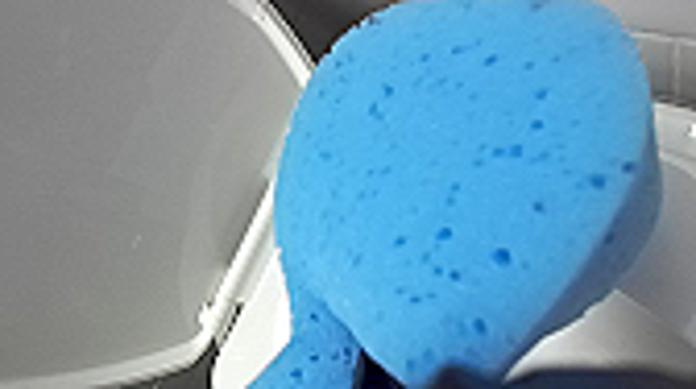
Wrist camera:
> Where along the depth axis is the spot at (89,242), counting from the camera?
Depth: 27.2 cm.
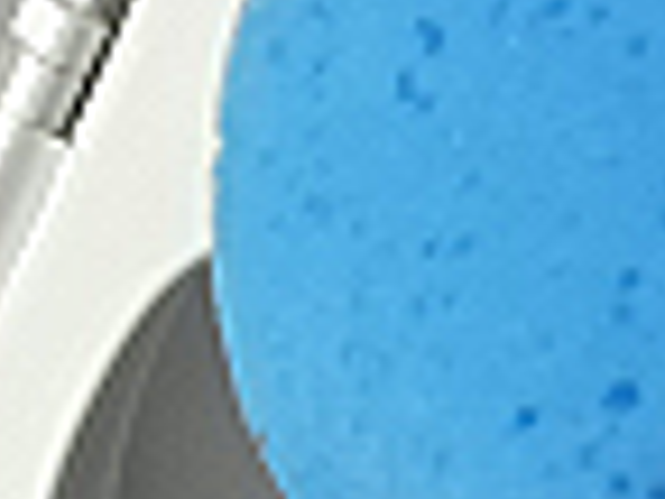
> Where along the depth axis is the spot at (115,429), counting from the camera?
Depth: 32.3 cm.
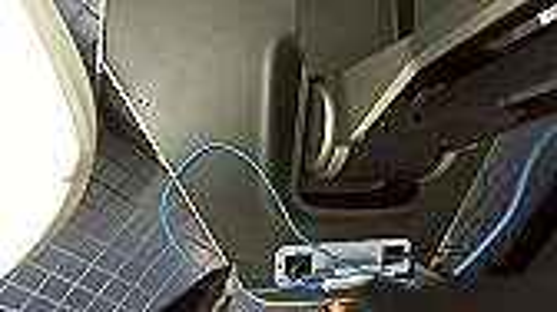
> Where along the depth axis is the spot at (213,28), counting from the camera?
Depth: 36.8 cm.
